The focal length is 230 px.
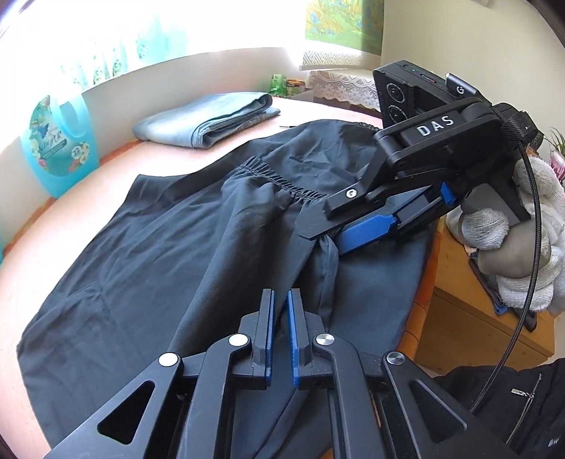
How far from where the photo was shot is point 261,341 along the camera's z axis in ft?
0.24

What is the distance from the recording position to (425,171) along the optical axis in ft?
0.34

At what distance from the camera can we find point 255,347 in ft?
0.23

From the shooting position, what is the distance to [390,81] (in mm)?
124

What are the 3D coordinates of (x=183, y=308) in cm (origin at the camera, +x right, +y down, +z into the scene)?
(-7.0, 5.6, 14.4)

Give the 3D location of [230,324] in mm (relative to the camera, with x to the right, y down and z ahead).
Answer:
(-31, 58, 128)

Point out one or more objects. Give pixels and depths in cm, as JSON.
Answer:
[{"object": "bench", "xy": [111, 172], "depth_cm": 33.0}, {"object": "pants", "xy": [182, 257], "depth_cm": 17.2}]

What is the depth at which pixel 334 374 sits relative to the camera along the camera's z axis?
2.41 inches

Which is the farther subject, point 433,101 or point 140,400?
point 433,101

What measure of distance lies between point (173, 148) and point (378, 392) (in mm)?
447

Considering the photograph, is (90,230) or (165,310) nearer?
(165,310)

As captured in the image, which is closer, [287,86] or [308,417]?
[308,417]

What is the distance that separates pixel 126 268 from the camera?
16.3 cm

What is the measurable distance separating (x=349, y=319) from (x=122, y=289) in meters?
0.18

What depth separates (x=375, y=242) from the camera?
18.8 centimetres

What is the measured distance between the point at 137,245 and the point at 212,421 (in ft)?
0.60

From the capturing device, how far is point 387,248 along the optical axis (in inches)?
7.08

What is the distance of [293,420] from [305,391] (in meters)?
0.02
